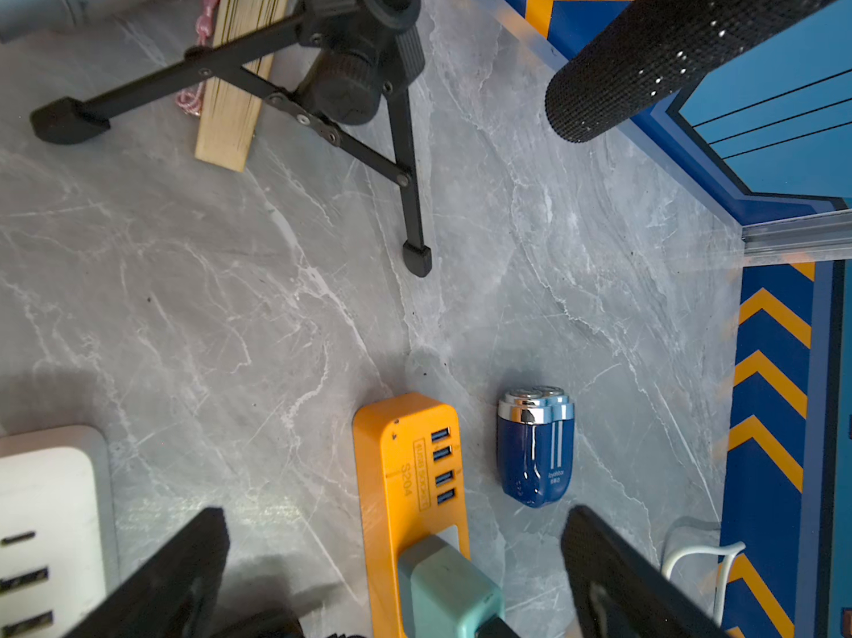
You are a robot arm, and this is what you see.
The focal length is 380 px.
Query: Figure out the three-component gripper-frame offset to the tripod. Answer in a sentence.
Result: I'd say 0.001 m left, 0.071 m up and 0.110 m forward.
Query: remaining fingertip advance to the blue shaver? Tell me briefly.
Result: 0.116 m more.
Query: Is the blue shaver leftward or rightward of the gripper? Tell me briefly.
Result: Looks like right.
